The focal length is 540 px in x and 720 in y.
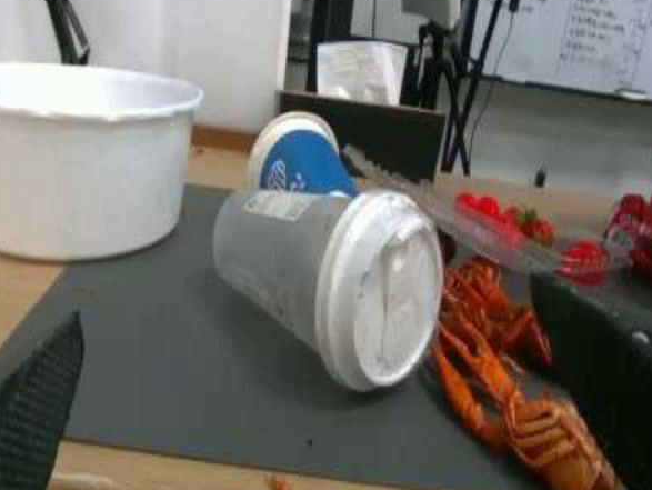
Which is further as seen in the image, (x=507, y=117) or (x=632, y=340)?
(x=507, y=117)

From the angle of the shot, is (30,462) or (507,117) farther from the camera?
(507,117)

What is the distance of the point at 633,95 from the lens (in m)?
2.556

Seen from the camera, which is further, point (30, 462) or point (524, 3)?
point (524, 3)

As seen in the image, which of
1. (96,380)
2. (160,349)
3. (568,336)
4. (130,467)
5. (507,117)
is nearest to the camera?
(568,336)

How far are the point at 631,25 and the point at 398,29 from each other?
3.177 feet

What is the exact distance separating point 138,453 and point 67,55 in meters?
0.536

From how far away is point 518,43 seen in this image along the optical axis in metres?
2.463

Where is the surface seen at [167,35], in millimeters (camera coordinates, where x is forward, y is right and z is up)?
(795, -239, 235)

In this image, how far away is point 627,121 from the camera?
2814 millimetres

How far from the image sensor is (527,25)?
8.017 ft

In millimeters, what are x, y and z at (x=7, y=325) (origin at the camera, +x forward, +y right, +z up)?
(313, -197, -37)

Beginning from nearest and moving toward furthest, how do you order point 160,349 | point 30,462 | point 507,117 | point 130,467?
point 30,462
point 130,467
point 160,349
point 507,117

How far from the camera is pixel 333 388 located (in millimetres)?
315

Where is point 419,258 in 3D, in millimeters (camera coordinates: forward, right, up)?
(311, 50, -6)

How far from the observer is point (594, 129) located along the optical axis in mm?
2815

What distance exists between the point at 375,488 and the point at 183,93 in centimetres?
35.3

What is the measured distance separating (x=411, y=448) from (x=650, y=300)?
13.70 inches

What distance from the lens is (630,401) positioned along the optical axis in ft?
0.318

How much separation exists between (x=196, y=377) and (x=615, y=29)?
2632 millimetres

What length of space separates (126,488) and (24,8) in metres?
0.741

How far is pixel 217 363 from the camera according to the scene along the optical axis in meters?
0.316

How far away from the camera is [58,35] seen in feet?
2.139
